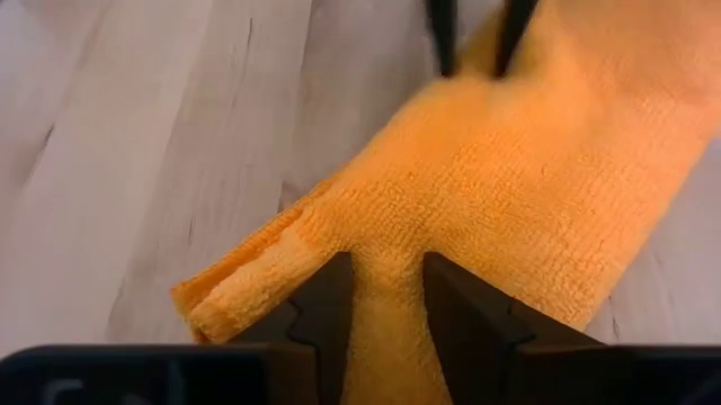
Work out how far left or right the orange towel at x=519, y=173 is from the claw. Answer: 42mm right.
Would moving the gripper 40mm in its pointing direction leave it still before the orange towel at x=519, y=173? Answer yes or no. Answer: No.
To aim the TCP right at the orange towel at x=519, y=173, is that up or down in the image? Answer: Up.
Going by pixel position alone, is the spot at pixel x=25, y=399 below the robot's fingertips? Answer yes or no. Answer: Yes.
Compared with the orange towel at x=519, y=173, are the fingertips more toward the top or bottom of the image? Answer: Bottom.
